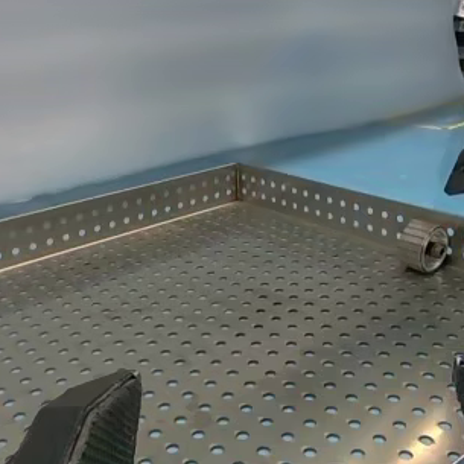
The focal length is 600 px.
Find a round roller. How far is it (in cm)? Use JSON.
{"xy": [423, 242], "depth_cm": 40.0}
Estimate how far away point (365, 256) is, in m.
0.447
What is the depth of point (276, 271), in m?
0.429
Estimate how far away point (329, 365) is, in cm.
32.1
